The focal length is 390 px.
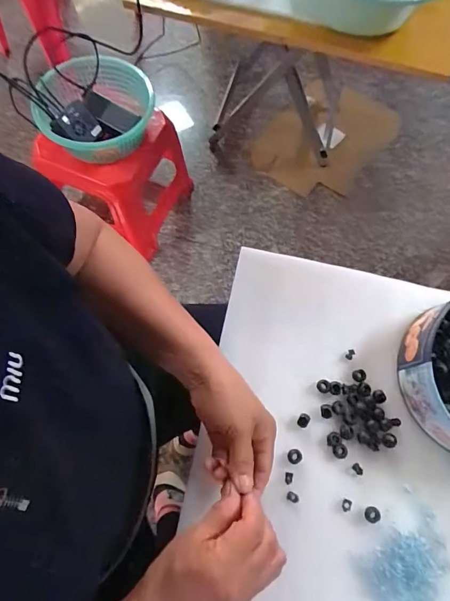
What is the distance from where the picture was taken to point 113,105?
84.0cm

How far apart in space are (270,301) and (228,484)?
22.0 cm

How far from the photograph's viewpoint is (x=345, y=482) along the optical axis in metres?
0.425

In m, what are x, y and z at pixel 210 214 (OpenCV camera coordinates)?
(-0.042, -0.254, 1.162)

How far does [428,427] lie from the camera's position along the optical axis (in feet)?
1.384

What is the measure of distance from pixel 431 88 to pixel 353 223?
0.665m

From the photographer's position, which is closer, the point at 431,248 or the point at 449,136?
the point at 431,248

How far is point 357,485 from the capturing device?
1.393 feet

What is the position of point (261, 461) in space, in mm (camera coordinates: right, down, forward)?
(35, 155, 378)

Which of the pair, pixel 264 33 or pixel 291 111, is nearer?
pixel 264 33

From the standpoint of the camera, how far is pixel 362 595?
38.9 cm

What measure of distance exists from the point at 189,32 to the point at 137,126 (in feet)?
2.391

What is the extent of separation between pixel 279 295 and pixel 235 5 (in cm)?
59.1

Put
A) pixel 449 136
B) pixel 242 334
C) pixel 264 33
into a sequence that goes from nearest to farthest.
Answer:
pixel 242 334, pixel 264 33, pixel 449 136

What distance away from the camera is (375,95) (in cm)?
135.2

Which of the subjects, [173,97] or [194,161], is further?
[173,97]

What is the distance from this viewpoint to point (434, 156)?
3.883 feet

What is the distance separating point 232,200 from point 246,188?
0.062m

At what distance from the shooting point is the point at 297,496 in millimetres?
418

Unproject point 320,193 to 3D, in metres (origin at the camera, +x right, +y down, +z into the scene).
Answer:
(0.298, -0.333, 1.220)

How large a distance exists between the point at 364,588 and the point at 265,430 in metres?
0.195

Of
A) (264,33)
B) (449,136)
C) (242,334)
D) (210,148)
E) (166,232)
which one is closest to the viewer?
(242,334)

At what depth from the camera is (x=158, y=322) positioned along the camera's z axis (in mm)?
402
